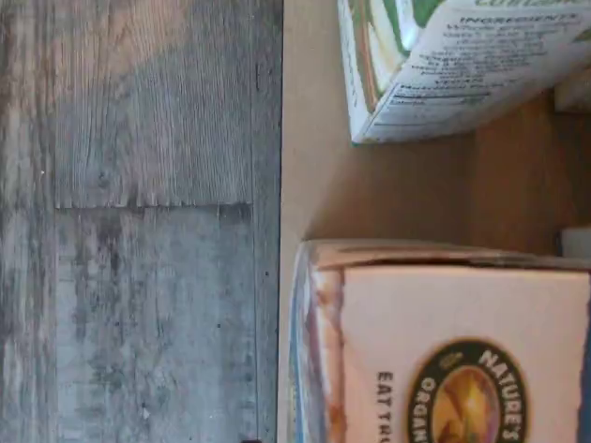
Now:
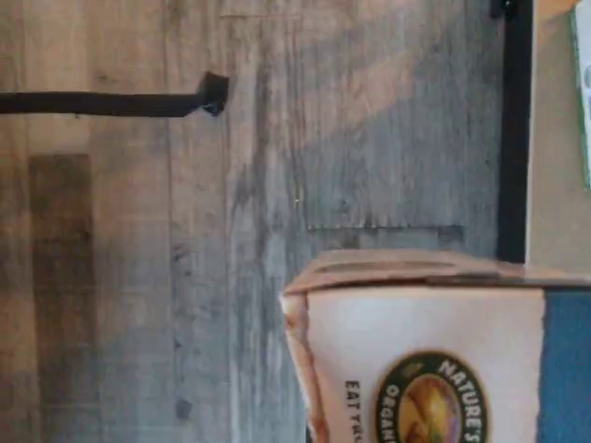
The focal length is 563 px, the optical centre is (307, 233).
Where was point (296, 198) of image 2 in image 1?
[42, 169]
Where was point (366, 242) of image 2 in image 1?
[129, 224]
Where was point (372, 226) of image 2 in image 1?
[138, 204]
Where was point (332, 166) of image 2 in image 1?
[88, 128]
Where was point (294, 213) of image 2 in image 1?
[39, 187]
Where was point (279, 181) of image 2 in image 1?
[21, 147]
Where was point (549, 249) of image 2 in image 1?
[306, 221]
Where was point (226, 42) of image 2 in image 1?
out of view
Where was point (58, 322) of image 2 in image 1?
out of view
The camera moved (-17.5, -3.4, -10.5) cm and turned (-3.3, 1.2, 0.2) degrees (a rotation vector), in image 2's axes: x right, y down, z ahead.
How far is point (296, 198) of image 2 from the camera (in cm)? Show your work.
Match in image 1: (42, 169)
Lens distortion: small
Without the rotation = (42, 169) rotated by (3.3, -1.2, -0.2) degrees = (25, 136)
Shift in x = 25 - 296 = -271 px
Pixels from centre = 25 - 307 = -282 px
Depth = (focal length * move right - pixels from centre * move ahead) / shift = (563 * (-17.5) - (-282) * (-10.5)) / (-271) = (-9852.5 - 2961) / (-271) = -12813.5 / (-271) = 47.3 cm
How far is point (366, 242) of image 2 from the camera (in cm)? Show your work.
Match in image 1: (129, 224)
Lens distortion: small
Without the rotation = (129, 224) rotated by (3.3, -1.2, -0.2) degrees = (115, 192)
Shift in x = 115 - 366 = -251 px
Pixels from centre = 115 - 307 = -192 px
Depth = (focal length * move right - pixels from centre * move ahead) / shift = (563 * (-17.5) - (-192) * (-10.5)) / (-251) = (-9852.5 - 2016) / (-251) = -11868.5 / (-251) = 47.3 cm
